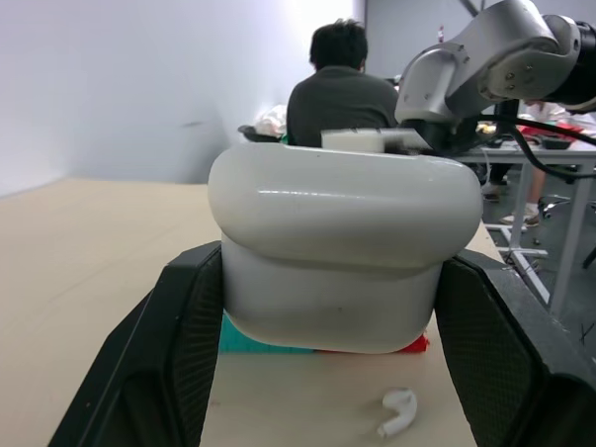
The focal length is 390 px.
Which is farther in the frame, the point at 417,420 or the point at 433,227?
the point at 417,420

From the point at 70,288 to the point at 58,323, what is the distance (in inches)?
2.61

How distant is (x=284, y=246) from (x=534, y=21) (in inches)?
11.06

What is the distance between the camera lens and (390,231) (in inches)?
2.93

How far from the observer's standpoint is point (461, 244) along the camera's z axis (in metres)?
0.08

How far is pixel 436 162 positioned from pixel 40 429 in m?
0.24

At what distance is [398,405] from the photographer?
8.44 inches

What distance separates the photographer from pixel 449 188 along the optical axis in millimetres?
75

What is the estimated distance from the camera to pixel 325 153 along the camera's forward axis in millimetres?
80

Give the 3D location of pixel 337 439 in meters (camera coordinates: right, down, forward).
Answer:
(0.020, 0.112, 0.195)

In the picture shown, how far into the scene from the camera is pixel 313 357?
0.26 metres

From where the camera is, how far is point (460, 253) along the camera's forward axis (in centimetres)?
8.5

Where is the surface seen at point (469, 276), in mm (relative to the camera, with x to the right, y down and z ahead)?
(35, 11, 77)

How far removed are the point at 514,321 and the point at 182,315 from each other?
56 mm

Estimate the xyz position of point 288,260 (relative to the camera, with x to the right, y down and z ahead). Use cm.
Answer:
(-0.2, 0.8, 8.2)

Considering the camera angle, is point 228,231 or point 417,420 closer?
point 228,231

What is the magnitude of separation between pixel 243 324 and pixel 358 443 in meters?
0.14

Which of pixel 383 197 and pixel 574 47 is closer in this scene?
pixel 383 197

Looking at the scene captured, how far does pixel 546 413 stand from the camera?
6.0 cm

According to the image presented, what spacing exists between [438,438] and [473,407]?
0.15 metres

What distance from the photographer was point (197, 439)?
71 mm
